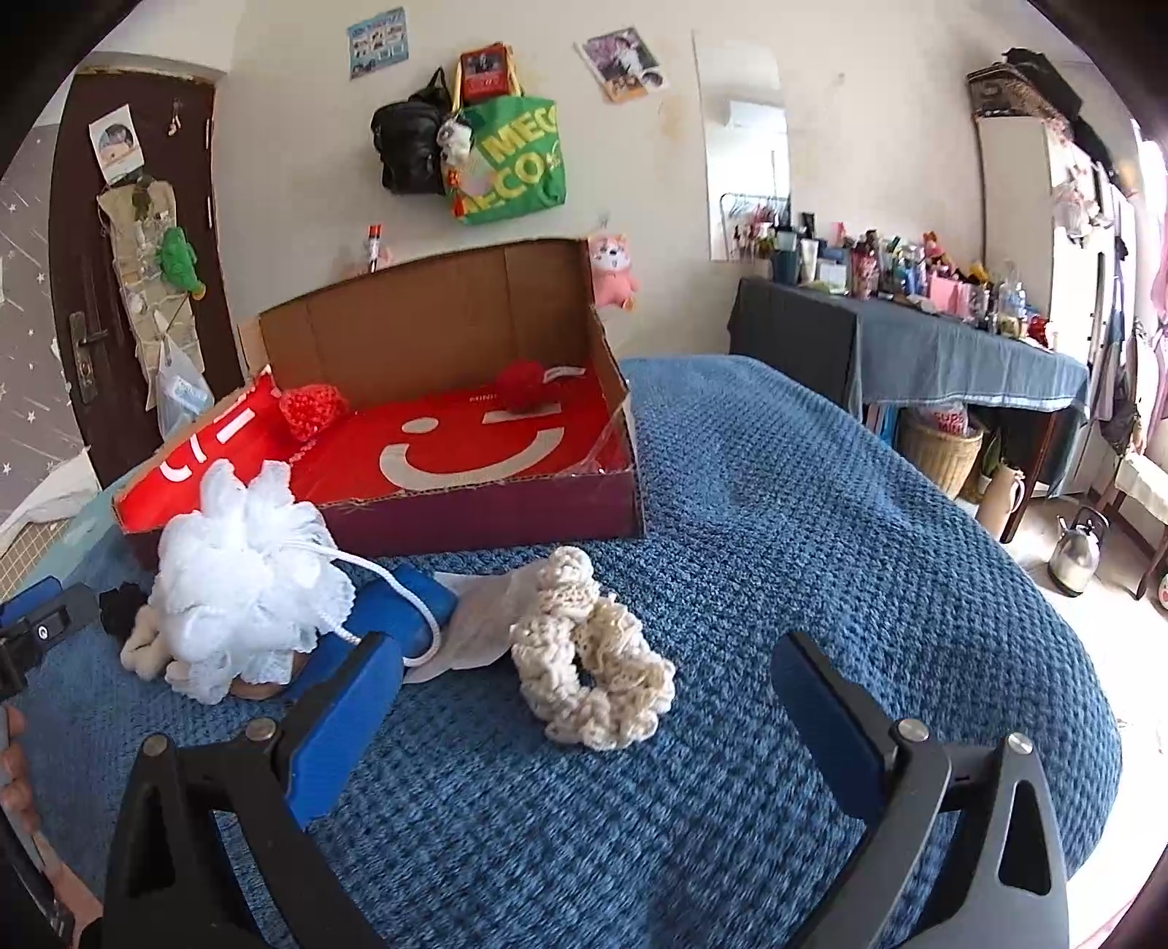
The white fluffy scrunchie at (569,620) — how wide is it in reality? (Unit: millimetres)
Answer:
Somewhere near 44 millimetres.
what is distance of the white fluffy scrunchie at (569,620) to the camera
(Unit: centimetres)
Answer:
About 13.9 centimetres from the camera.
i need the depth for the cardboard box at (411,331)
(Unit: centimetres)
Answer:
It's about 38.5 centimetres away.
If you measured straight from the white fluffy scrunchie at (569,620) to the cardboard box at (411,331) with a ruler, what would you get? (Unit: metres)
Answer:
Approximately 0.360 metres.
